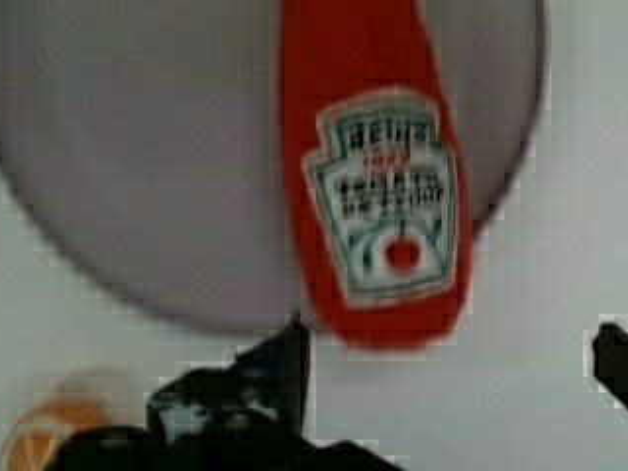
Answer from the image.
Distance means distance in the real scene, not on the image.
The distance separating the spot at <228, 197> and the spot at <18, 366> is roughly 0.11 m.
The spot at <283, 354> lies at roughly 0.13 m from the camera.
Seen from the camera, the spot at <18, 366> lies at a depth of 0.26 m.
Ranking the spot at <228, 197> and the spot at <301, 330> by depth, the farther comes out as the spot at <228, 197>.
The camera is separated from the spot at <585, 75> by 0.27 m.
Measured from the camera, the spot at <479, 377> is 0.26 m away.
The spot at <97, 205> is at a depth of 0.27 m.
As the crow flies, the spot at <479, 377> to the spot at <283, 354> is 0.15 m.
